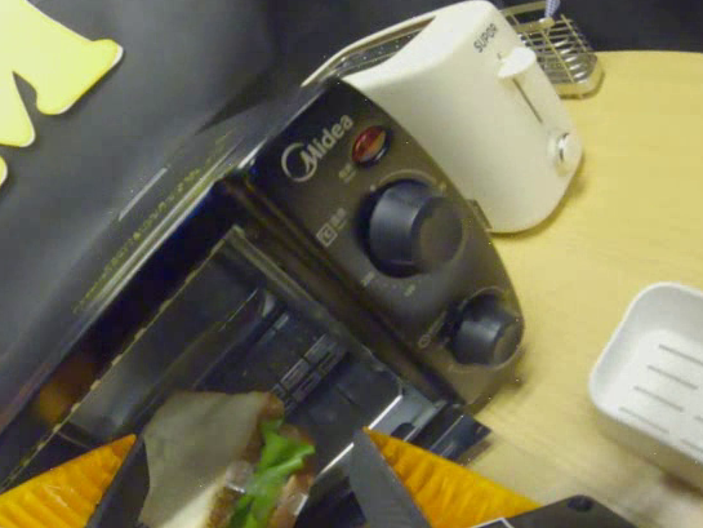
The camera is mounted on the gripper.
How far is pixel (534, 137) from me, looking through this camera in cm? 25.1
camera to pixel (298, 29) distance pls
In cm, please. 51.6
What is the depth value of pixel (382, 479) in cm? 10.8
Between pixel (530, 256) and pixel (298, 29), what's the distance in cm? 48.3
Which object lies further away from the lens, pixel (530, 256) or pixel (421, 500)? pixel (530, 256)
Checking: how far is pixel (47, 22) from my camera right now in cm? 35.9
